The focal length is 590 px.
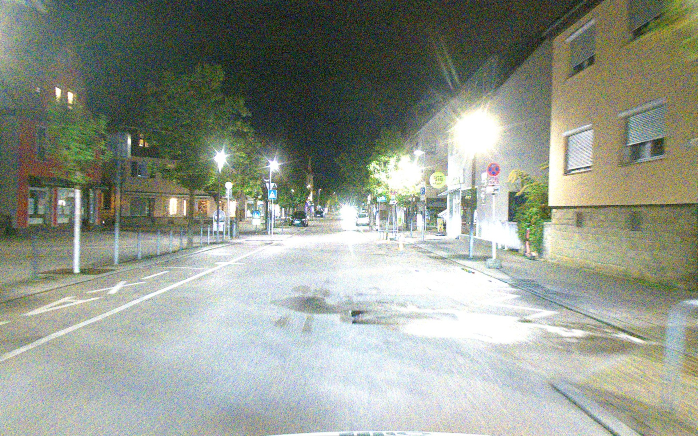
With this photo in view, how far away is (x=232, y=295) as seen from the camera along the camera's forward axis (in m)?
11.5

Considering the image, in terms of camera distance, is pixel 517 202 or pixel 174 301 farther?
pixel 517 202

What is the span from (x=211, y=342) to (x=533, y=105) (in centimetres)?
2378

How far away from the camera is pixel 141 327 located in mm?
8136

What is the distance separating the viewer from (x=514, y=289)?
42.2 feet

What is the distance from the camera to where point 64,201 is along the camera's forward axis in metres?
36.3

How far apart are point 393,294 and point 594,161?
8.39m

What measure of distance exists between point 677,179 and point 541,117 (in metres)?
15.4

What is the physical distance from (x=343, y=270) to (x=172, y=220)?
4969cm

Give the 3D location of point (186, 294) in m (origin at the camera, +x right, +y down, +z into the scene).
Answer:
(-3.33, 1.51, 11.62)

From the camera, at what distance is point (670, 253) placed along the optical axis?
13075mm

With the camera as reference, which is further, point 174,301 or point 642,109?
point 642,109

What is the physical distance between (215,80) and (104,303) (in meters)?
14.5

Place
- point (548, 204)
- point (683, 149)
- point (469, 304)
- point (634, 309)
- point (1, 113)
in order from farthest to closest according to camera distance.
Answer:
1. point (1, 113)
2. point (548, 204)
3. point (683, 149)
4. point (469, 304)
5. point (634, 309)

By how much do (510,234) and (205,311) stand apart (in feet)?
62.2

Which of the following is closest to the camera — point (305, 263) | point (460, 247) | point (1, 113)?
point (305, 263)

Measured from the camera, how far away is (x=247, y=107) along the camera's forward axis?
25567 millimetres

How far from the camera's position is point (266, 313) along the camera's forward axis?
953 cm

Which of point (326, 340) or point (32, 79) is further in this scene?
point (32, 79)

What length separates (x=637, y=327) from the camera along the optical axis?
322 inches

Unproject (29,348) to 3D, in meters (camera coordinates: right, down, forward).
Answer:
(-3.76, 1.48, 6.80)

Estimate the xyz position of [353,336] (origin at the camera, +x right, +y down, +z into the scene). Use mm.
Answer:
(-9, 1509, 7634)

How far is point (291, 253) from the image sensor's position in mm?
24348
